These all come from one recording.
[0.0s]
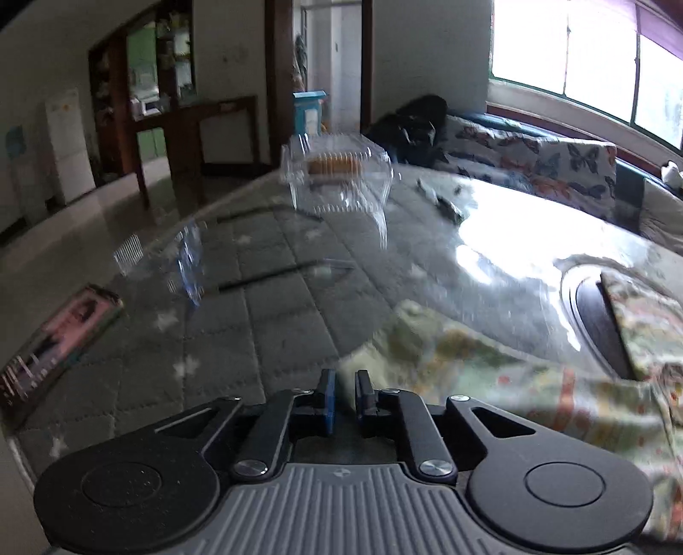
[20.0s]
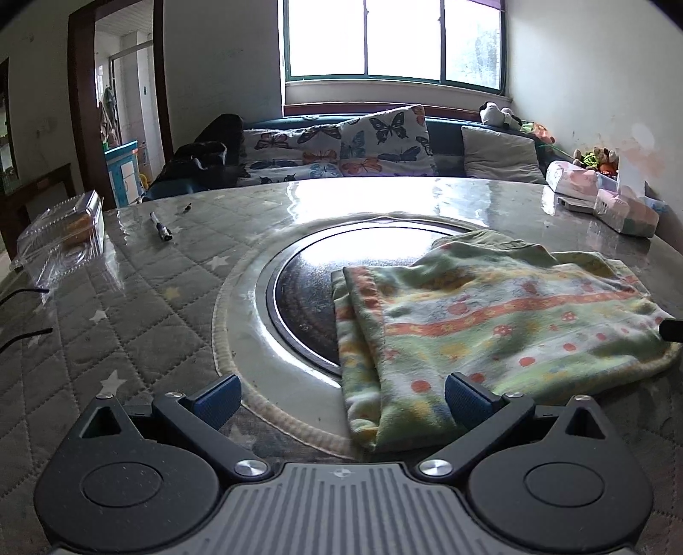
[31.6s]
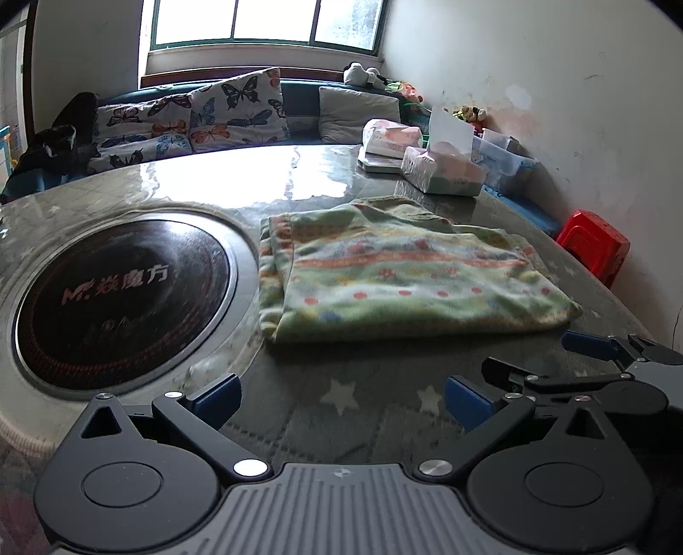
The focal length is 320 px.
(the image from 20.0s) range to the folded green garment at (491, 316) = 0.19m
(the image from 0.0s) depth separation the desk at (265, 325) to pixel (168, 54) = 1.87m
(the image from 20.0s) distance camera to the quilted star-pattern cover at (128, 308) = 0.23m
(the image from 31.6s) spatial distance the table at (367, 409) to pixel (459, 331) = 0.10m
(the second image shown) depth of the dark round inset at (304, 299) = 0.25m
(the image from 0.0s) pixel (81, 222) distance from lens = 2.22m
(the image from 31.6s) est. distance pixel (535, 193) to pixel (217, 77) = 2.22m
